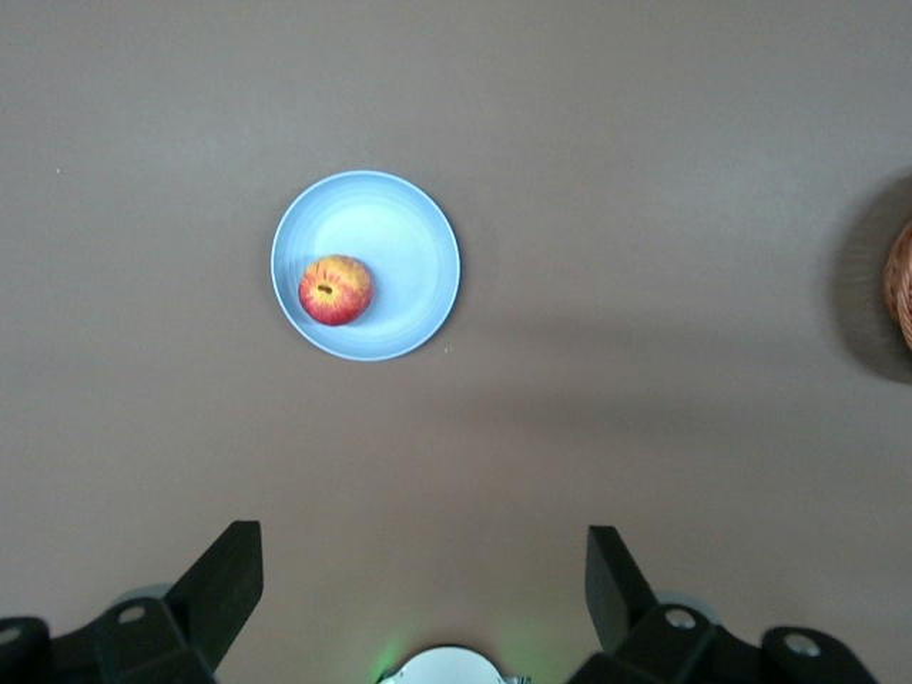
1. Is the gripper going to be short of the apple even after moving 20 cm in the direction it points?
yes
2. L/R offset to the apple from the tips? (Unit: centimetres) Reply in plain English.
The TCP must translate sideways to align with the apple, by 11.4 cm to the left.
